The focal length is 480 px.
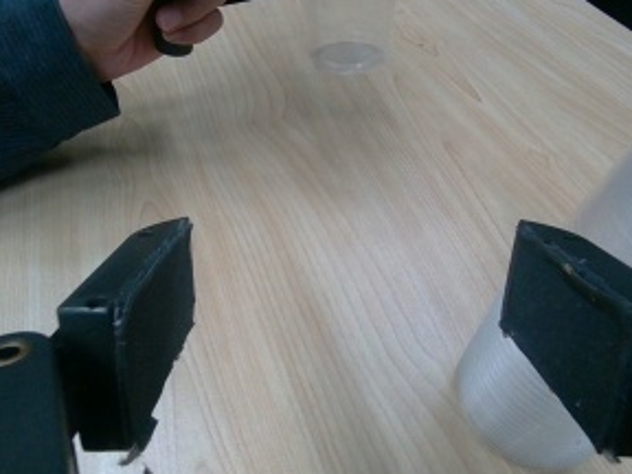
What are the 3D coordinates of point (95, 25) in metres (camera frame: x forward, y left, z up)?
(0.259, 0.123, 0.118)

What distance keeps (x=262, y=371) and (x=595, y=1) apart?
5.138ft

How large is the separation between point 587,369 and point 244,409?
0.636 feet

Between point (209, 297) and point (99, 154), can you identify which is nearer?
point (209, 297)

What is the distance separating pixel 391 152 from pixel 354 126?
0.132 feet

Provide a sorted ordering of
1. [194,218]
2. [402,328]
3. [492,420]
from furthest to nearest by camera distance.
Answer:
[194,218] → [402,328] → [492,420]

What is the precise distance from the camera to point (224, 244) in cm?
30.5

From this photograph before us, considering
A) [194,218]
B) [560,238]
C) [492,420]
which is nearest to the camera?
[560,238]

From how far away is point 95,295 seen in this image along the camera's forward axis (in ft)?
0.231

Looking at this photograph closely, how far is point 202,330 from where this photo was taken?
0.269 metres

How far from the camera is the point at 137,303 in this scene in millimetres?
73

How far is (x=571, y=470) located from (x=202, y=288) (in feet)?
0.695

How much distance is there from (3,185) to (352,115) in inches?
10.52

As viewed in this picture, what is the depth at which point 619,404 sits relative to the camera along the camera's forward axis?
0.239ft

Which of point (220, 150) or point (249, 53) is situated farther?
point (249, 53)

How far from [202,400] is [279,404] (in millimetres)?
40

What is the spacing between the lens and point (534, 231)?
95 millimetres

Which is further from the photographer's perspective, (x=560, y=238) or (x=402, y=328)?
(x=402, y=328)

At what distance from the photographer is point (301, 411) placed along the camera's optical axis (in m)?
0.242

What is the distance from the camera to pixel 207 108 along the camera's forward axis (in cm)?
38.8

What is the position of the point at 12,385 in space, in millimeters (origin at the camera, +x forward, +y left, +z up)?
(59, 38, -19)

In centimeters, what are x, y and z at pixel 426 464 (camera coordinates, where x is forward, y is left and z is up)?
(22.8, -5.2, -10.8)

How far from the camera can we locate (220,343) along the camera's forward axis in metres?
0.264
